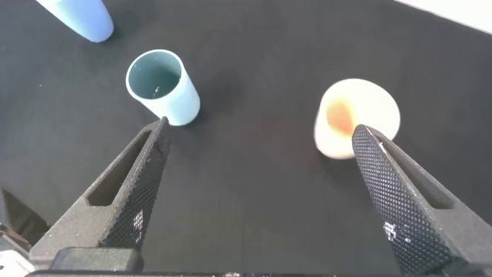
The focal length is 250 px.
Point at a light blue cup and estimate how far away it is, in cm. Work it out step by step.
Position in the image: (159, 85)
Opposite edges: (134, 60), (198, 110)
Span in pixels = √((198 - 134)² + (110 - 60)²) = 81 px
Actual span ≈ 10.6 cm
Distance from the camera = focal length × actual span / span in pixels = 250 × 10.6 / 81 = 32.7 cm
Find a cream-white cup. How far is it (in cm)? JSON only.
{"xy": [371, 105], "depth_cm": 27.8}
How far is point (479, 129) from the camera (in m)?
0.35
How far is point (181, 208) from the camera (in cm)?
34.2
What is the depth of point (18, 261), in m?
0.35
